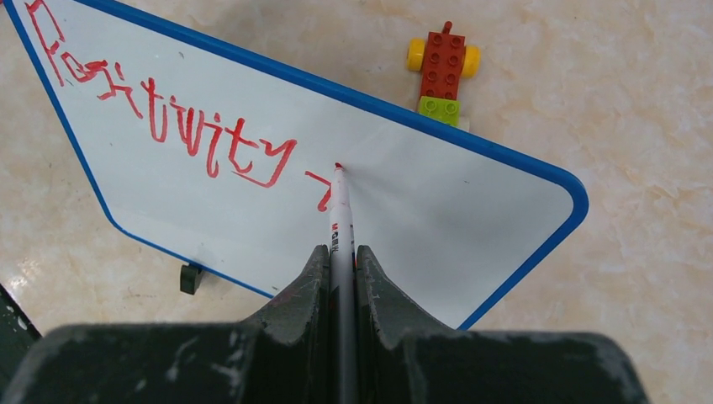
How far from the camera would you say pixel (58, 321) is (centimetres)? Roughly is fine.
=> 34 cm
Compute the depth of pixel (512, 268) in camera coordinates. Answer in centimetres. Roughly is fine.
=> 20 cm
Who's closer to the camera, pixel (534, 18) or pixel (520, 343)?
=> Pixel (520, 343)
Camera distance of pixel (162, 247) (centimetres)? Roughly is fine.
=> 31 cm
What distance is pixel (346, 332) from the camera at (centimetres)? Roughly is fine.
=> 9 cm
Range to pixel (479, 269) (centimetres)? Roughly is fine.
=> 21 cm
